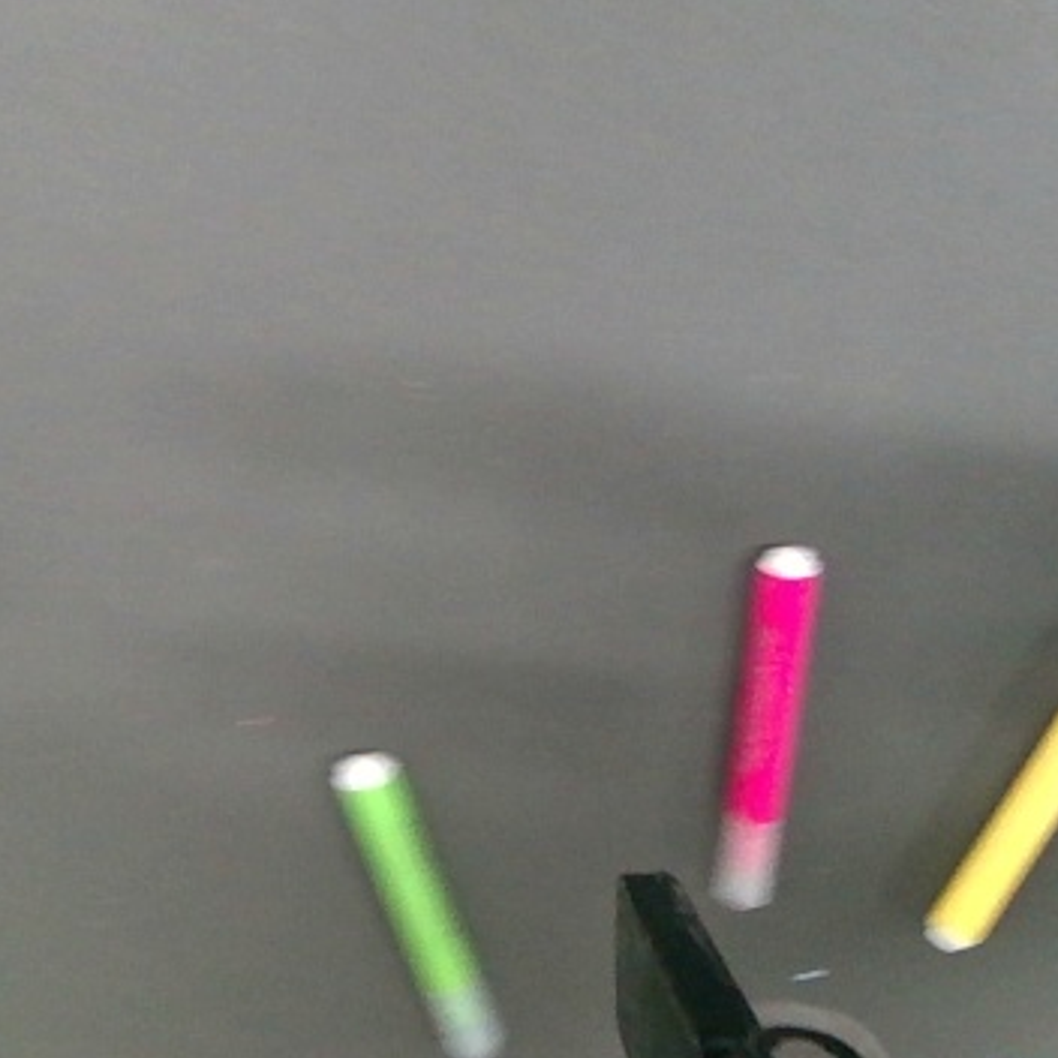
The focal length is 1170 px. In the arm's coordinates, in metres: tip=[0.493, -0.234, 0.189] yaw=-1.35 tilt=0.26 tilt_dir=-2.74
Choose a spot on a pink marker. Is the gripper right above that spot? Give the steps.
Pink marker: pixel (785, 596)
Where the gripper would land: (302, 499)
Gap right in the image ≈ 0.149 m
Gap up in the image ≈ -0.034 m
Image right, in the arm's axes = (cos(yaw), sin(yaw)) = (cos(-1.35), sin(-1.35)) = (0.219, -0.976)
Image up, in the arm's axes = (-sin(yaw), cos(yaw)) = (0.976, 0.219)
Move = gap right · image right + gap up · image up = 0.149 · (0.219, -0.976) + (-0.034) · (0.976, 0.219) = (-0.001, -0.153) m
Target = tip + move = (0.493, -0.234) + (-0.001, -0.153) = (0.492, -0.387) m
Distance to move = √((-0.001)² + (-0.153)²) = 0.153 m
Lined up (within 0.02 m)? 0.153 ≥ 0.02, so no
